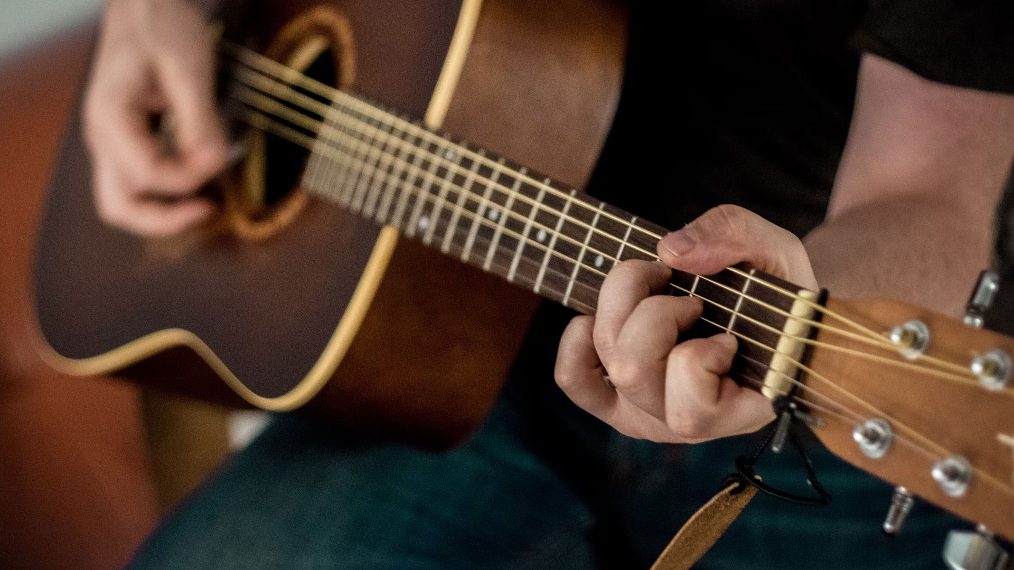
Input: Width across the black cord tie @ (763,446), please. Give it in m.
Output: That'd be about 0.051 m.
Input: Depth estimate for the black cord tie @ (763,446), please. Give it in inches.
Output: Close to 21.0 in.
